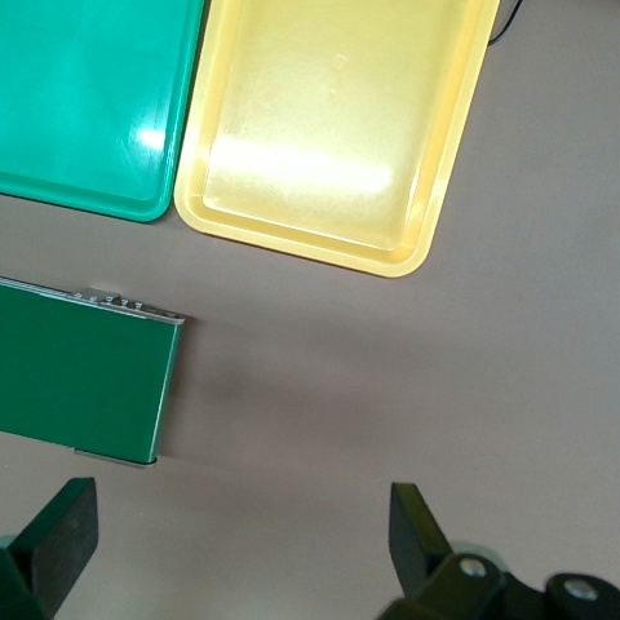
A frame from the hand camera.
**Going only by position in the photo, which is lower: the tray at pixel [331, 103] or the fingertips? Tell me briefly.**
The fingertips are lower in the photo.

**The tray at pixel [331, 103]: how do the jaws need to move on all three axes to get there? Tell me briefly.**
6.6 cm to the right, 23.1 cm up and 37.5 cm forward from the fingertips.

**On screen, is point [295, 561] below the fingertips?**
Yes.

